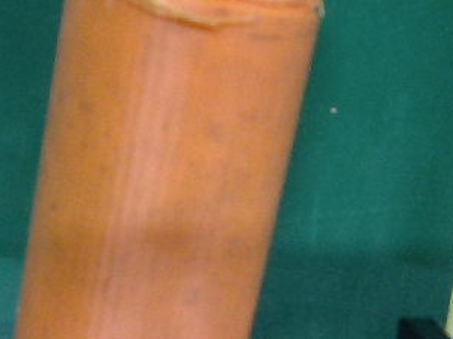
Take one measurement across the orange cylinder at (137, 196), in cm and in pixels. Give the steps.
Physical span ≈ 4.8 cm
Edges: (38, 179), (274, 220)
Span in the image = √((274 - 38)² + (220 - 179)²) = 240 px
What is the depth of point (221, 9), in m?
0.12
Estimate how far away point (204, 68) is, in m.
0.12
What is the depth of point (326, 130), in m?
0.15
